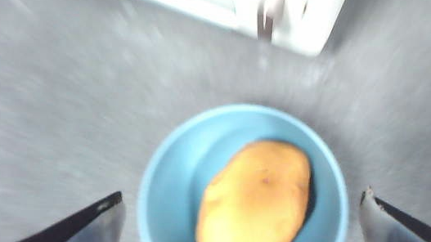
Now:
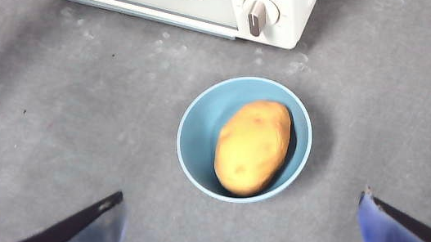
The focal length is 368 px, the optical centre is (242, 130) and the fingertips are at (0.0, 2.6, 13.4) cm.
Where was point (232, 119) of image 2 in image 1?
[225, 173]
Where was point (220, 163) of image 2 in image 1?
out of view
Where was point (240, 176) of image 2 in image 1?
out of view
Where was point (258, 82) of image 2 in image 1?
[264, 114]
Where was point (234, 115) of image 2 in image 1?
[228, 165]
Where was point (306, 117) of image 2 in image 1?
[335, 173]
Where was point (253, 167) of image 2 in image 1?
out of view
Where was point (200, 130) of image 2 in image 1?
[176, 176]
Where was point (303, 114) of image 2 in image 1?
[330, 168]
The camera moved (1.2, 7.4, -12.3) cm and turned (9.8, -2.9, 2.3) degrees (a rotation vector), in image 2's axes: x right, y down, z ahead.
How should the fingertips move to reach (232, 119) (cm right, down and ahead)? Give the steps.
Same point in image 1: (225, 173)
Lens distortion: small
Without the rotation = (225, 173) rotated by (-9.8, 2.9, -2.3) degrees = (247, 239)
Disparity in y = 239 - 119 = 120 px
Pixels from centre = 239 - 130 = 109 px
Depth = (focal length · move down - pixels from centre · move ahead) / disparity = (368 · 7.4 - 109 · (-12.3)) / 120 = (2723.2 - (-1340.7)) / 120 = 4063.9 / 120 = 33.9 cm
Right of the camera = (x - centre x) · depth / focal length = (232 - 242) · 33.9 / 368 = -0.9 cm
Down from the camera = (y - centre y) · depth / focal length = (119 - 130) · 33.9 / 368 = -1.0 cm
From the fingertips = (right, down, depth) - fingertips = (-0.9, -1.0, 33.9) - (0.0, 2.6, 13.4) = (-0.9, -3.6, 20.5) cm
Between the fingers? no
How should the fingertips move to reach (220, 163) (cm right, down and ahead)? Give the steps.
Same point in image 1: out of view, so can't triangulate
Depth by eye ≈ 32.6 cm
Right of the camera = (x - centre x) · depth / focal length = (220 - 242) · 32.6 / 368 = -1.9 cm
Down from the camera = (y - centre y) · depth / focal length = (163 - 130) · 32.6 / 368 = 2.9 cm
From the fingertips = (right, down, depth) - fingertips = (-1.9, 2.9, 32.6) - (0.0, 2.6, 13.4) = (-1.9, 0.3, 19.2) cm
Between the fingers? no
